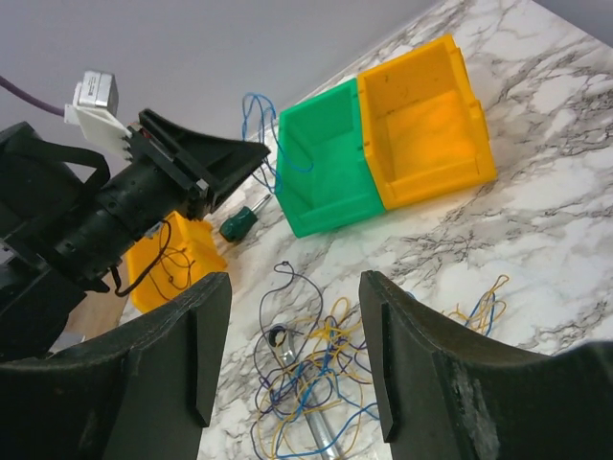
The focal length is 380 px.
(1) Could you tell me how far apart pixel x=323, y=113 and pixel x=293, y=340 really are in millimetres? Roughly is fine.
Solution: 306
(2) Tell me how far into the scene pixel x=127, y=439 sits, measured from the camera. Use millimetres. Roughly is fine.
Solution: 67
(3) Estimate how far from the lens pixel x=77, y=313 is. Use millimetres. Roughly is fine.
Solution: 714
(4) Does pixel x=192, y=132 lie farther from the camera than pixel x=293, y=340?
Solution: no
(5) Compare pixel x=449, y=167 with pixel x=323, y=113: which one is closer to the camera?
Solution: pixel x=449, y=167
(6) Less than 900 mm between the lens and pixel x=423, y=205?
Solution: yes
